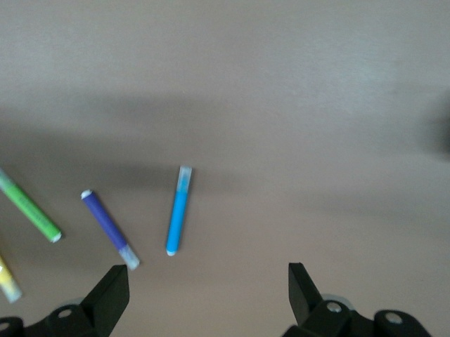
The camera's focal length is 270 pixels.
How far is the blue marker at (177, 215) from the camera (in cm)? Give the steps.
True size ≈ 13.3 cm
Edges: (170, 256), (186, 166)
Size in the image = √((186 - 170)² + (256 - 166)²) = 91 px
Distance from the camera = focal length × true size / size in the image = 270 × 13.3 / 91 = 39.5 cm
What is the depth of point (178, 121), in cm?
34.8
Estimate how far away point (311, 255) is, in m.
0.393
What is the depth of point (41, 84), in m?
0.341
